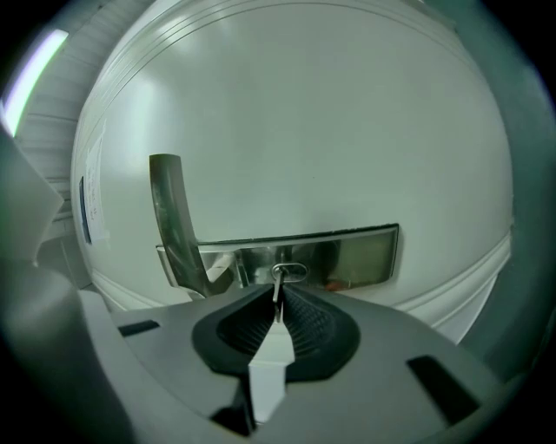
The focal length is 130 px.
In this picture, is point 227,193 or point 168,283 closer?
point 227,193

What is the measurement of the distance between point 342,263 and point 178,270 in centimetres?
14.8

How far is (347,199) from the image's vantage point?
0.12 meters

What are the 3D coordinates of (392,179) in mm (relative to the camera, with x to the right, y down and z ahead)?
(121, -44, 111)

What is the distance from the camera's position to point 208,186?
0.436 feet

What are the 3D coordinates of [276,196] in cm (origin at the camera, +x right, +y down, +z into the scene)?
(-0.2, -2.4, 12.7)

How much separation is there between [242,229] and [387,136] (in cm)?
18.9

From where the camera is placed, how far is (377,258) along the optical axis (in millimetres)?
123

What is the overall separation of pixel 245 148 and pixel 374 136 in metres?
0.14

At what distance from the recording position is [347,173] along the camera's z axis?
0.380ft

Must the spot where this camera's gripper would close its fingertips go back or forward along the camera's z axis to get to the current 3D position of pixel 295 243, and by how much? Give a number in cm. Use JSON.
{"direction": "forward", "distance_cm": 1.9}

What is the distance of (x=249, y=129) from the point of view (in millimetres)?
117

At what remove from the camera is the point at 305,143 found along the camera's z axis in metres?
0.11

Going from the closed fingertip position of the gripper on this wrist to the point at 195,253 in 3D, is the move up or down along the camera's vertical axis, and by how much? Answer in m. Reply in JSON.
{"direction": "up", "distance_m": 0.028}

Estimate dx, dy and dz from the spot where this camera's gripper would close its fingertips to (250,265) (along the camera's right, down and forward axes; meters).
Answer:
(-0.023, -0.005, 0.027)

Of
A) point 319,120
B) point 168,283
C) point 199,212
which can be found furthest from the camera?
point 168,283

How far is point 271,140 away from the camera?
0.12m

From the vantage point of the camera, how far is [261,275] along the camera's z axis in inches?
5.31

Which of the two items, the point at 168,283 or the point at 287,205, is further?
the point at 168,283

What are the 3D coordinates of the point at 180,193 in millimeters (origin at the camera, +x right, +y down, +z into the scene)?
(-72, -20, 82)

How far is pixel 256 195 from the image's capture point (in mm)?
129

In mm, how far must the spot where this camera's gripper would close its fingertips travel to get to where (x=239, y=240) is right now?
57

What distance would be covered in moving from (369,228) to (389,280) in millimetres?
87

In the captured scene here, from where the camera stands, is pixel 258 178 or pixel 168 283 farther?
pixel 168 283

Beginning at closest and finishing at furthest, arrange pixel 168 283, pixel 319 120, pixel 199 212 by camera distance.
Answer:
pixel 319 120 < pixel 199 212 < pixel 168 283

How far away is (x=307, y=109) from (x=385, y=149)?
91 millimetres

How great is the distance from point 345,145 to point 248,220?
4.93 inches
